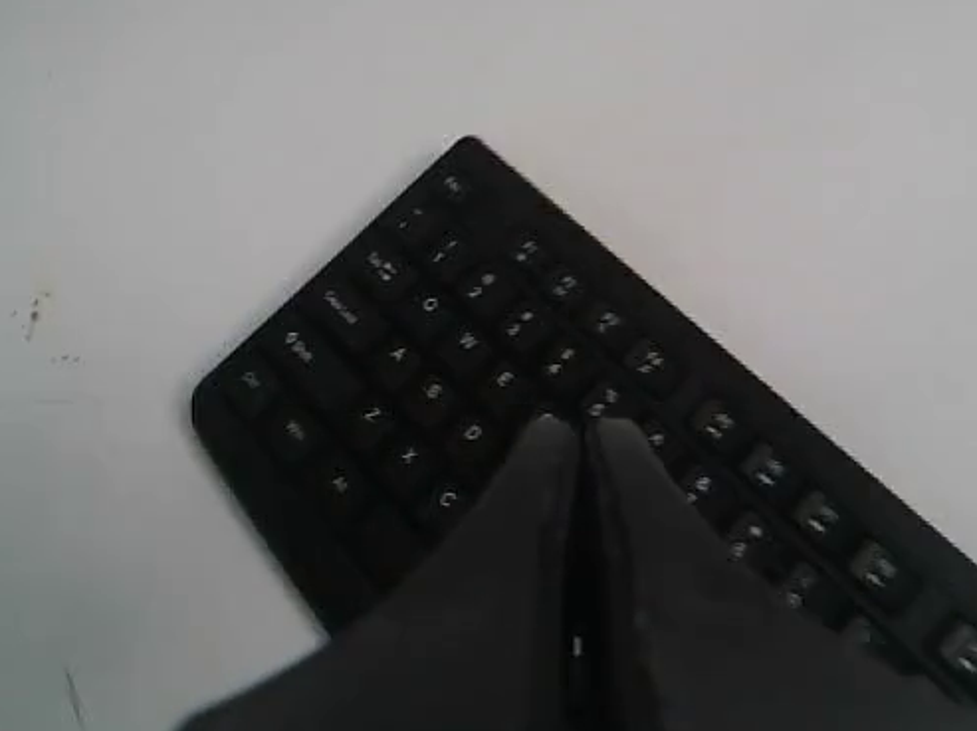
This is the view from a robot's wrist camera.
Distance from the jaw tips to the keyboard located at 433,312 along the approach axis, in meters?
About 0.198 m along the axis.

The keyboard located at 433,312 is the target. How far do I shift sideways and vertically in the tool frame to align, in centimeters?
The gripper should go 4.4 cm to the left and 5.2 cm down.

